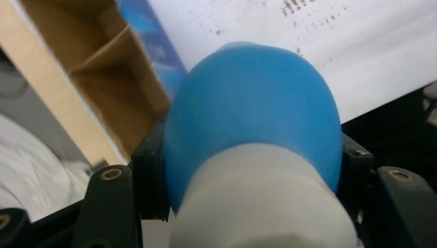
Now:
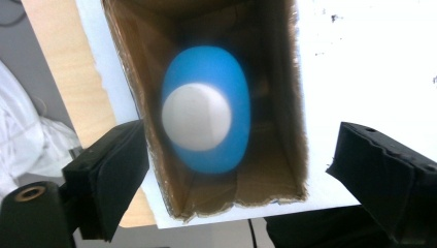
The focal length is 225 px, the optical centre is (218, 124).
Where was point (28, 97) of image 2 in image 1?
[47, 148]
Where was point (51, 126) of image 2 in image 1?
[72, 167]
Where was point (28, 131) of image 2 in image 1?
[55, 176]
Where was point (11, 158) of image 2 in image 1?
[48, 202]
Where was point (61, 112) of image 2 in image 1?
[75, 150]
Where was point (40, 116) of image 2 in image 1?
[61, 160]
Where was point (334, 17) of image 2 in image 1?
[218, 32]
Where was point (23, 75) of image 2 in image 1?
[39, 132]
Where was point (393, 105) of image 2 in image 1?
hidden
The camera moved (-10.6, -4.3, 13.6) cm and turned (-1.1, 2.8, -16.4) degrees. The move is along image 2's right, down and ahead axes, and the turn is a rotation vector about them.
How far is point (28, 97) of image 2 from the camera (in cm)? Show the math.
Same point in image 1: (47, 148)
Lens distortion: small
Without the rotation = (47, 148) rotated by (1.1, -2.8, 16.4) degrees = (30, 92)
Parallax in y = 92 - 97 = -5 px, too small to triangulate
Depth ≈ 103.0 cm
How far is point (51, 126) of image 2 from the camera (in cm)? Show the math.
Same point in image 1: (72, 167)
Lens distortion: small
Without the rotation = (72, 167) rotated by (1.1, -2.8, 16.4) degrees = (50, 118)
Parallax in y = 118 - 126 = -8 px, too small to triangulate
Depth ≈ 104.6 cm
